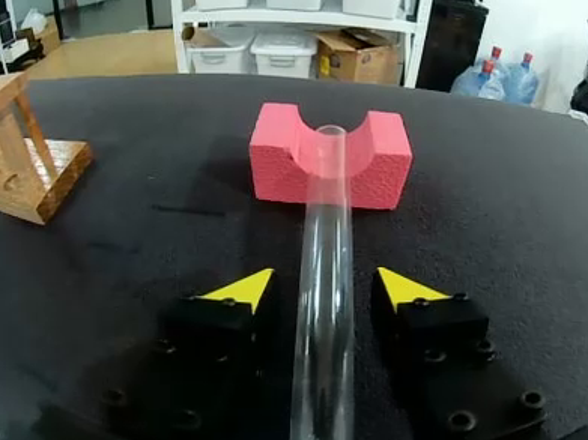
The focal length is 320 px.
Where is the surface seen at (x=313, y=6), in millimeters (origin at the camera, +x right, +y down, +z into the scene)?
(61, -888, 1116)

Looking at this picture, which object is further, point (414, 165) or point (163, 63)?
point (163, 63)

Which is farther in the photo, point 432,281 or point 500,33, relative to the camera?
point 500,33

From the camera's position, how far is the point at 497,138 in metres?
0.226

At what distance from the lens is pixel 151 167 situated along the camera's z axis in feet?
0.638

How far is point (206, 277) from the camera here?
0.477 ft

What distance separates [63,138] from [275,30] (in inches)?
60.32

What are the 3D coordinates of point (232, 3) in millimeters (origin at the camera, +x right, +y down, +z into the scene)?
(-304, -925, 1142)

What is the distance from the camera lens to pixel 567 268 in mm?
139

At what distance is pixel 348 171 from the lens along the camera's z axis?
159mm

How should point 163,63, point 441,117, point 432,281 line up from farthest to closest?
1. point 163,63
2. point 441,117
3. point 432,281

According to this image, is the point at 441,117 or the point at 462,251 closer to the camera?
the point at 462,251

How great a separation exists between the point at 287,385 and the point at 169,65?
2.515m

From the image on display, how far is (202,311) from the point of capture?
0.084 m

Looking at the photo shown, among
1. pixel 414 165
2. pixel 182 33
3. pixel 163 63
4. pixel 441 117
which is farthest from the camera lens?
pixel 163 63

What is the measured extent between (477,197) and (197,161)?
18.3 cm

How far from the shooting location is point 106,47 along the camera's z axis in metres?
2.497

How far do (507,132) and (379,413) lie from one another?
25.9cm

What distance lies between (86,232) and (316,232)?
0.134m

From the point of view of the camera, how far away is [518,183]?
18.9 cm

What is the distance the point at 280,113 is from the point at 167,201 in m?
0.083

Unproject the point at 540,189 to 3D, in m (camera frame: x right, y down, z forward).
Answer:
(0.182, -0.013, 0.185)

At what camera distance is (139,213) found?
168 mm
